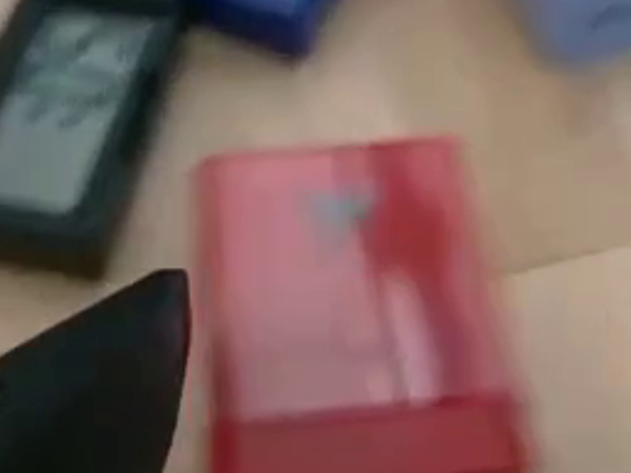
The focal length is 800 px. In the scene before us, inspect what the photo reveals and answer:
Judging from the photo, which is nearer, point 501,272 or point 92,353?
point 92,353

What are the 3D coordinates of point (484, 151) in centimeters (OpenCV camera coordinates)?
(3.7, -1.9, 17.2)

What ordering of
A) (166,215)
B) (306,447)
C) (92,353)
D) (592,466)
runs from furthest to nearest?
1. (166,215)
2. (592,466)
3. (306,447)
4. (92,353)

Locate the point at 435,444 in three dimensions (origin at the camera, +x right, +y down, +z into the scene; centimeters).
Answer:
(1.7, 2.9, 11.6)

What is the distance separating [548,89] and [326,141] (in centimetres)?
5.3

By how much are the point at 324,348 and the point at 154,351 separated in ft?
0.114

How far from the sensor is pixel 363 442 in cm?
11.6

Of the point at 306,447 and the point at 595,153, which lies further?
the point at 595,153

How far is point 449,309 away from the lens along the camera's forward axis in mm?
125

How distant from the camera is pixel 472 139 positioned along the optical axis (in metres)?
0.173

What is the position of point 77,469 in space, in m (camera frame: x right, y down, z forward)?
(-0.022, 0.021, 0.075)

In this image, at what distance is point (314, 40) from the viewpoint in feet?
0.578

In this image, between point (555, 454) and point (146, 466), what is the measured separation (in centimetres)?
8.1

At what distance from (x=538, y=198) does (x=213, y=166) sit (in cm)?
7.2

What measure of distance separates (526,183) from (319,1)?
0.059 m

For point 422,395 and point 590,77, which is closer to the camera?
point 422,395

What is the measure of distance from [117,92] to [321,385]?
74 mm

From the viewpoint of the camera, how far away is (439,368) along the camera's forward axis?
0.394 ft

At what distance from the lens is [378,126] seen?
6.86 inches

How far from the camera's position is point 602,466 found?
144mm

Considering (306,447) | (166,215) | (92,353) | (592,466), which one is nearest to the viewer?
(92,353)

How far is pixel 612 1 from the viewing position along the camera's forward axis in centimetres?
16.2

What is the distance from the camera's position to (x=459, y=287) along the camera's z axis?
0.126m
